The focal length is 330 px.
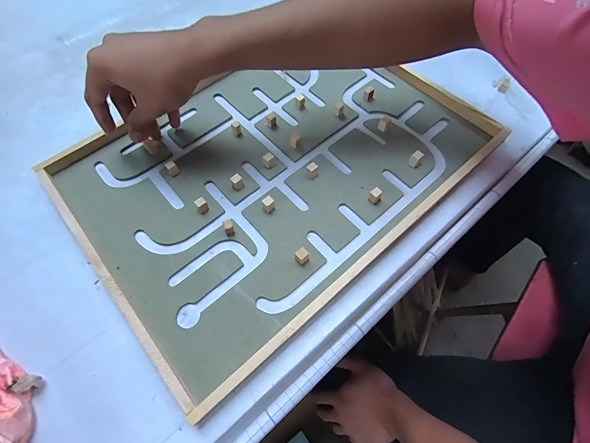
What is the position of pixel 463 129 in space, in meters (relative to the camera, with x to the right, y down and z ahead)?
(0.187, -0.102, 0.364)

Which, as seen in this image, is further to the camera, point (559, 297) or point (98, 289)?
point (559, 297)

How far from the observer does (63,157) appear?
1.148ft

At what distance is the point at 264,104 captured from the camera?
0.392m

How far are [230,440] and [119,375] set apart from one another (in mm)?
100

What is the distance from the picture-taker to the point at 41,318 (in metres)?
0.277

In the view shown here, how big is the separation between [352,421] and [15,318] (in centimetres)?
40.9

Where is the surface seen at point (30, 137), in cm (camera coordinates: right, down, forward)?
(-30.0, -9.5, 37.3)

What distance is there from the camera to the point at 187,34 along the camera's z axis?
0.853 ft

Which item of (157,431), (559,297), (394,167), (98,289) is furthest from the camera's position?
(559,297)

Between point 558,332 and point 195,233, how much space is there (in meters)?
0.589

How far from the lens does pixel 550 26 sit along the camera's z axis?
211mm

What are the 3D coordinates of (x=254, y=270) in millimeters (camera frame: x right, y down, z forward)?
(-36, 45, 296)

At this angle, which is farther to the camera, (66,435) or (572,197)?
(572,197)

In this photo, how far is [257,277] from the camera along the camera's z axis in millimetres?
293

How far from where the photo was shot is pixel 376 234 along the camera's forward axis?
30.9 centimetres

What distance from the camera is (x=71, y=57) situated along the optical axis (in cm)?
44.1

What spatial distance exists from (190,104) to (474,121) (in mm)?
327

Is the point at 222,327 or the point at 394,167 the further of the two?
the point at 394,167

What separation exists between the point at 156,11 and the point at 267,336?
492 millimetres

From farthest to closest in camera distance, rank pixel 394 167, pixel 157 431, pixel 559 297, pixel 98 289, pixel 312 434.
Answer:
pixel 312 434
pixel 559 297
pixel 394 167
pixel 98 289
pixel 157 431

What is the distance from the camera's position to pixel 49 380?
0.258 m

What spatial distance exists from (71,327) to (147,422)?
103 mm
